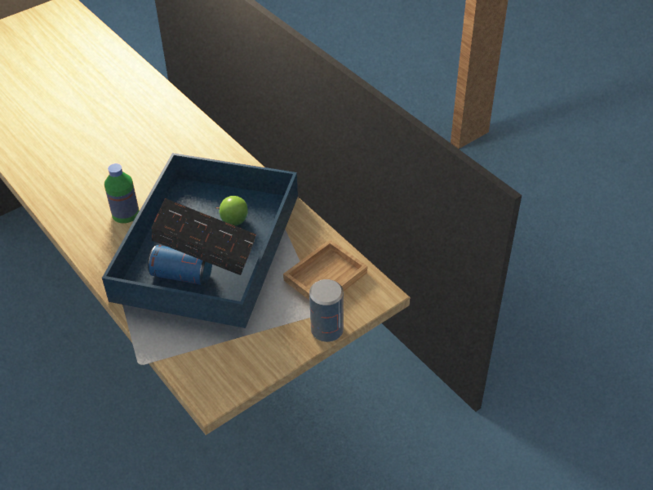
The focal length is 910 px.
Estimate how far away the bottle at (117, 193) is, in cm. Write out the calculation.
Actual span ≈ 6.0 cm
Endpoints: (107, 196), (134, 189)
Span in pixels = sqrt((134 - 107)^2 + (196 - 189)^2) = 28 px
Depth = focal length * actual span / span in pixels = 910 * 6.0 / 28 = 195.0 cm
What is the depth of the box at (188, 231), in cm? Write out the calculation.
Actual span ≈ 19.8 cm
Endpoints: (156, 218), (248, 255)
Span in pixels = sqrt((248 - 156)^2 + (255 - 218)^2) = 99 px
Depth = focal length * actual span / span in pixels = 910 * 19.8 / 99 = 182.0 cm
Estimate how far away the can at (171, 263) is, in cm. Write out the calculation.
Actual span ≈ 13.0 cm
Endpoints: (149, 259), (210, 271)
Span in pixels = sqrt((210 - 149)^2 + (271 - 259)^2) = 62 px
Depth = focal length * actual span / span in pixels = 910 * 13.0 / 62 = 190.8 cm
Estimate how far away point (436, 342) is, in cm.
250.7
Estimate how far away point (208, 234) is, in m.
1.833
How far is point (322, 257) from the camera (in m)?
1.983
